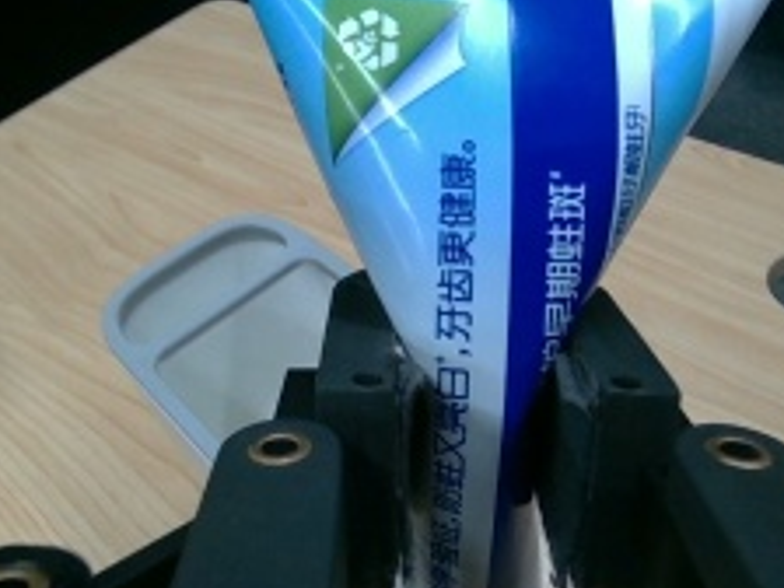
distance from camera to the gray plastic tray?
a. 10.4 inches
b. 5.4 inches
a
